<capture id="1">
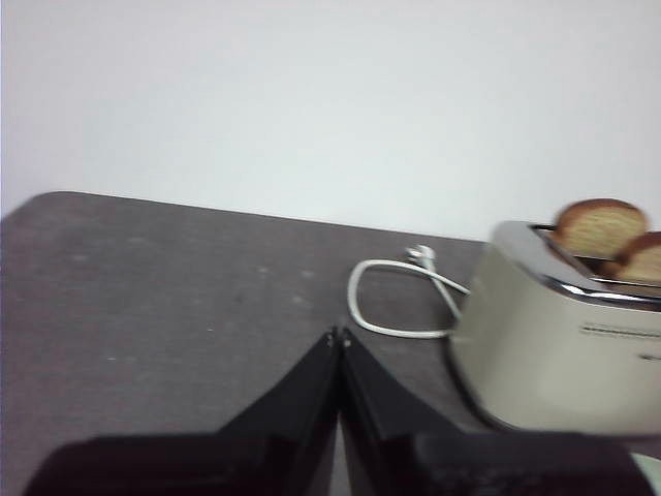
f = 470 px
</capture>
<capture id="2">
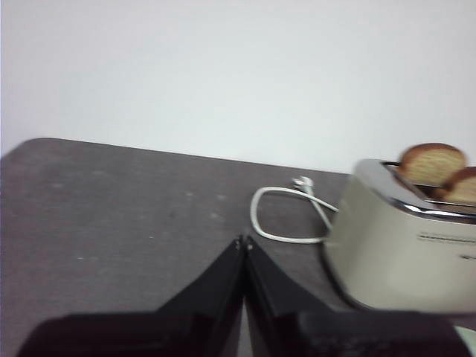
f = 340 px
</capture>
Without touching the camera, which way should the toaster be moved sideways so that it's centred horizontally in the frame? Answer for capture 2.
left
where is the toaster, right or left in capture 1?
right
